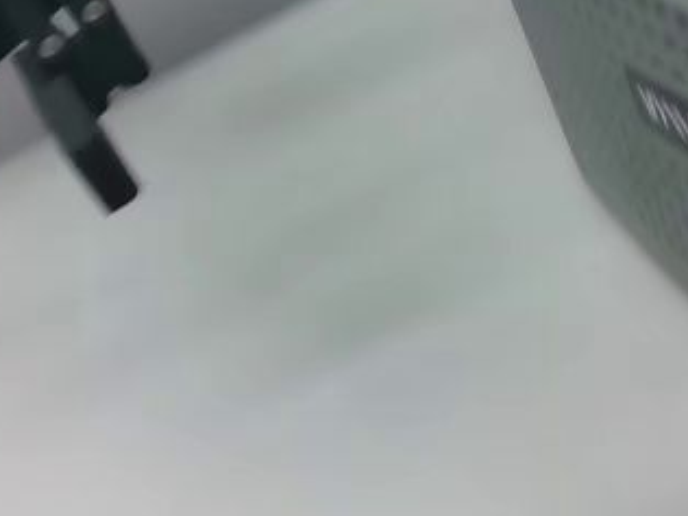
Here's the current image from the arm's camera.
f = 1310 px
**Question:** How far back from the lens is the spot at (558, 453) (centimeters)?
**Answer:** approx. 41.6 cm

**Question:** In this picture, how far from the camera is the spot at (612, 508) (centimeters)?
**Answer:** approx. 39.2 cm

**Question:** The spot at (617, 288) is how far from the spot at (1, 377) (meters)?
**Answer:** approx. 0.271 m

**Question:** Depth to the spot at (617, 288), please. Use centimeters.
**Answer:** approx. 46.3 cm

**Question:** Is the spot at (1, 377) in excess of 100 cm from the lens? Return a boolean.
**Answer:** false

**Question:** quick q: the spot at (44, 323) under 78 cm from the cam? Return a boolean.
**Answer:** true

